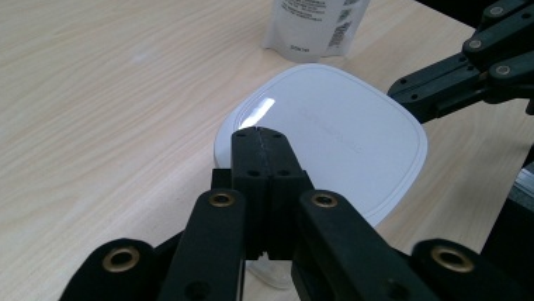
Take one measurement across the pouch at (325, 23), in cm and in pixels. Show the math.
Physical span ≈ 9.1 cm
Edge pixels: (270, 23), (359, 23)
Span in the image = 359 − 270 = 89 px
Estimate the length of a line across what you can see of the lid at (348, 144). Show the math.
Physical span ≈ 7.2 cm
Edge pixels: (239, 104), (420, 171)
Span in the image = √((420 − 239)² + (171 − 104)²) = 193 px
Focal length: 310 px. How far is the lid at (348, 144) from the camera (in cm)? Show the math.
Distance = focal length × physical span ÷ span in the image = 310 × 7.2 ÷ 193 = 11.6 cm
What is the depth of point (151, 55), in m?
0.322
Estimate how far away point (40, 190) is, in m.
0.226
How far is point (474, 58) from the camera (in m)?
0.153
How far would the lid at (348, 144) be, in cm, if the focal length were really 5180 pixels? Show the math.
Distance = focal length × physical span ÷ span in the image = 5180 × 7.2 ÷ 193 = 193.2 cm
